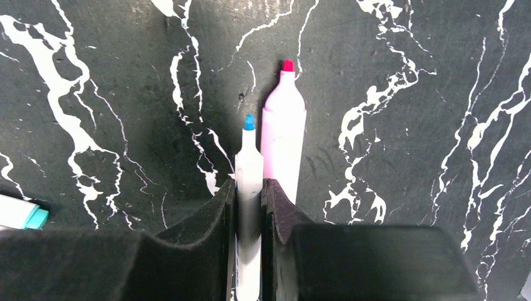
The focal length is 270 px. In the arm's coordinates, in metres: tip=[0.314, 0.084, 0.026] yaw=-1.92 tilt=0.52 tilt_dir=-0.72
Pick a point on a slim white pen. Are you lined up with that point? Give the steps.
Slim white pen: at (249, 159)
Spot straight below the gripper: (250, 184)
Gap right in the picture ≈ -0.003 m
Gap up in the picture ≈ 0.022 m
Picture right, in the arm's axes = (cos(yaw), sin(yaw)) = (cos(-1.92), sin(-1.92)) = (-0.342, -0.940)
Picture up, in the arm's axes = (-sin(yaw), cos(yaw)) = (0.940, -0.342)
Move = gap right × picture right + gap up × picture up = -0.003 × (-0.342, -0.940) + 0.022 × (0.940, -0.342) = (0.022, -0.005) m
New position = tip + move = (0.314, 0.084) + (0.022, -0.005) = (0.336, 0.079) m
Distance to move = √(0.022² + (-0.005)²) = 0.023 m
Lined up (within 0.02 m)? 0.023 ≥ 0.02, so no
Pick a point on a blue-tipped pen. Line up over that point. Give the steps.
Blue-tipped pen: at (249, 119)
Spot straight below the gripper: (250, 184)
Gap right in the picture ≈ -0.001 m
Gap up in the picture ≈ 0.039 m
Picture right, in the arm's axes = (cos(yaw), sin(yaw)) = (cos(-1.92), sin(-1.92)) = (-0.342, -0.940)
Picture up, in the arm's axes = (-sin(yaw), cos(yaw)) = (0.940, -0.342)
Move = gap right × picture right + gap up × picture up = -0.001 × (-0.342, -0.940) + 0.039 × (0.940, -0.342) = (0.037, -0.012) m
New position = tip + move = (0.314, 0.084) + (0.037, -0.012) = (0.351, 0.072) m
Distance to move = √(0.037² + (-0.012)²) = 0.039 m
Already lined up (within 0.02 m)? 0.039 ≥ 0.02, so no
